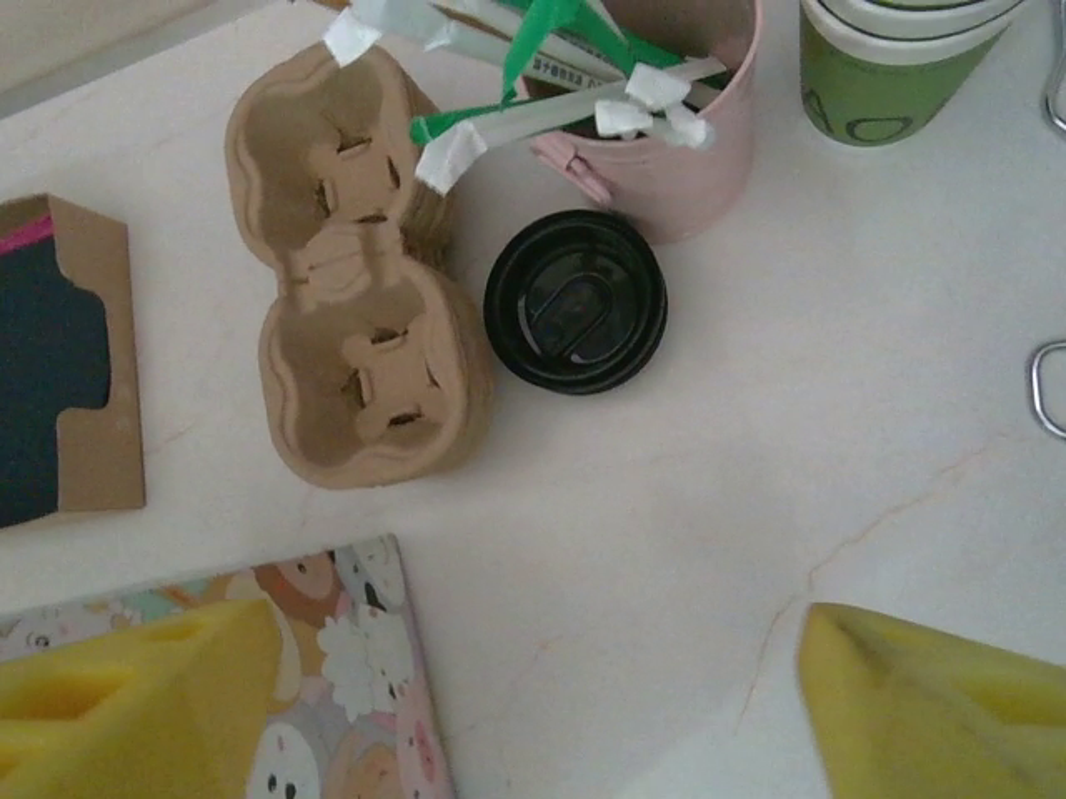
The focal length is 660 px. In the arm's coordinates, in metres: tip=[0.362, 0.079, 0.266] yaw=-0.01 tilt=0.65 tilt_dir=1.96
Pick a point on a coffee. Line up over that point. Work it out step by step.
Coffee: at (577, 302)
Where the gripper would land: (677, 524)
Gap right in the picture: about -0.045 m
Gap up in the picture: about 0.113 m
Picture right, in the arm's axes = (cos(yaw), sin(yaw)) = (cos(-0.01), sin(-0.01)) = (1.000, -0.010)
Picture up, in the arm's axes = (-sin(yaw), cos(yaw)) = (0.010, 1.000)
Move = gap right * picture right + gap up * picture up = -0.045 * (1.000, -0.010) + 0.113 * (0.010, 1.000) = (-0.044, 0.113) m
Target = tip + move = (0.362, 0.079) + (-0.044, 0.113) = (0.318, 0.192) m
Distance to move = sqrt((-0.044)^2 + 0.113^2) = 0.121 m
Lined up already (within 0.02 m)? 0.121 >= 0.02, so no
